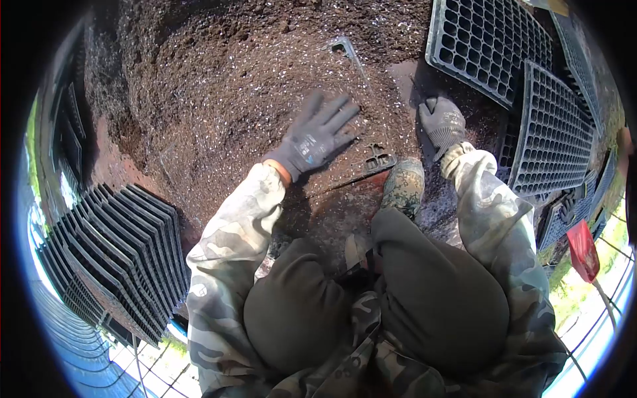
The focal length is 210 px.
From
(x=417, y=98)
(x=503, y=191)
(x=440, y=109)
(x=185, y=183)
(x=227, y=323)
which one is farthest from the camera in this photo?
(x=185, y=183)

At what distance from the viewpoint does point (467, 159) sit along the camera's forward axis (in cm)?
26.6

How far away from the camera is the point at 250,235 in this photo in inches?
10.72

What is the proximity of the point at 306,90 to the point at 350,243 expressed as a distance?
1.173 ft

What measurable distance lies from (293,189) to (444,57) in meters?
0.376

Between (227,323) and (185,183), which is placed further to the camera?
(185,183)

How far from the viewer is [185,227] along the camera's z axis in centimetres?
56.1

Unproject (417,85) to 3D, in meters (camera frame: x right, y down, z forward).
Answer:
(0.178, -0.235, 0.343)

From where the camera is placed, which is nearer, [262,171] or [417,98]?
[262,171]

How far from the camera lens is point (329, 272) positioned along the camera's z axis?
627 mm

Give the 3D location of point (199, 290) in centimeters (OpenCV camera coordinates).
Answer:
(-16.4, 11.3, 19.9)

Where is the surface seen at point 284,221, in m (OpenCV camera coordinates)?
(-0.120, 0.054, 0.527)

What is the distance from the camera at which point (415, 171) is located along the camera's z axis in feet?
1.325

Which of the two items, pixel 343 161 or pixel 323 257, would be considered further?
pixel 323 257

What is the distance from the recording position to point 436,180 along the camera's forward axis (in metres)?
0.456

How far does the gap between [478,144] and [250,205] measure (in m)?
0.518

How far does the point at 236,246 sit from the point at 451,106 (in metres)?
0.417

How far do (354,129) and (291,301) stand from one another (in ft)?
0.919

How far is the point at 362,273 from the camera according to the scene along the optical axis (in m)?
0.402

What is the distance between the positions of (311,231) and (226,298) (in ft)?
1.183

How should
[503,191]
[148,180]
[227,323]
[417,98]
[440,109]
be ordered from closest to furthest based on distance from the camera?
[227,323]
[503,191]
[440,109]
[417,98]
[148,180]

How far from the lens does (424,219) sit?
517 millimetres

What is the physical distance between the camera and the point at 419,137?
1.325 feet
